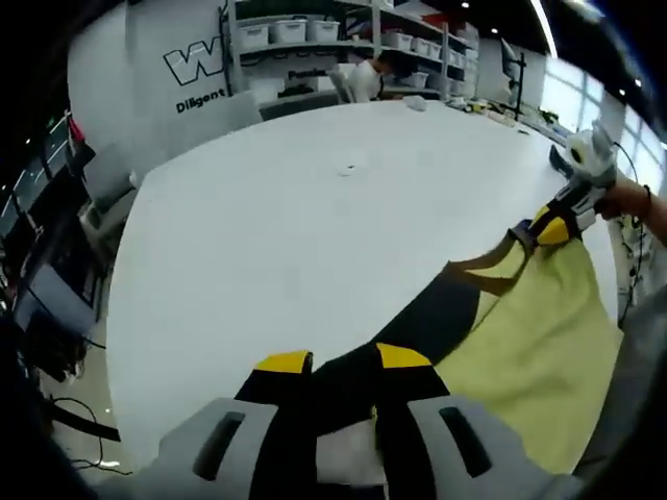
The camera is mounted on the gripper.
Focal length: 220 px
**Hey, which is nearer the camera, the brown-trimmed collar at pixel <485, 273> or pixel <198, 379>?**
It looks like pixel <198, 379> is nearer.

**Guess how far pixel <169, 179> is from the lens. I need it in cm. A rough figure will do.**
Pixel <169, 179> sits about 45 cm away.

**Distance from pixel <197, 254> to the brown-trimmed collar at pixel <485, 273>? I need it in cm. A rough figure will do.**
Roughly 34 cm.

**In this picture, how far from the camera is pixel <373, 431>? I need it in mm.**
It's about 118 mm away.

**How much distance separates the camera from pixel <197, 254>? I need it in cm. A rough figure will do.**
Roughly 25 cm from the viewpoint.

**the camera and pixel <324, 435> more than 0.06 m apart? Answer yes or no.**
yes

